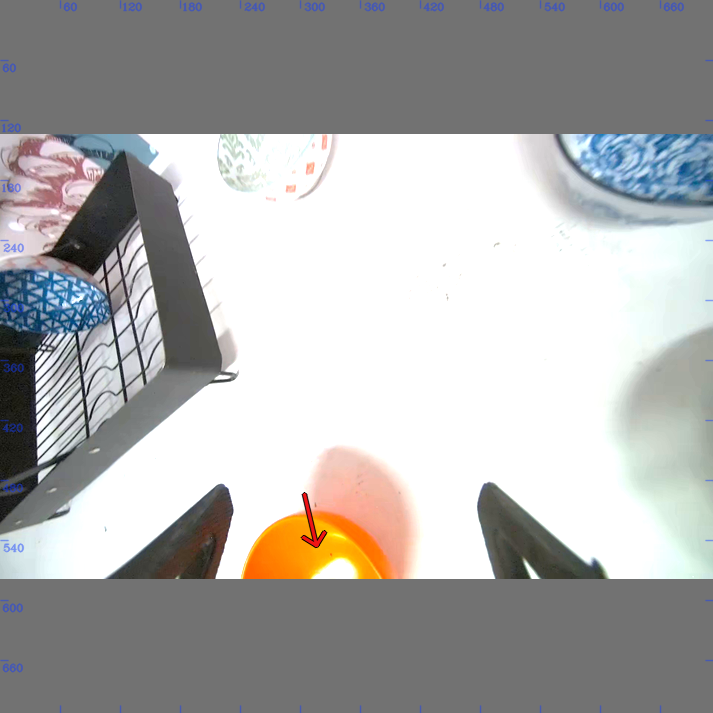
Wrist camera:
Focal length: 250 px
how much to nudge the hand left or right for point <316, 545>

Left 27 millimeters

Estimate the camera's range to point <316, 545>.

186 millimeters

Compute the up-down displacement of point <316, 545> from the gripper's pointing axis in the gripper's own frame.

Down 116 millimeters

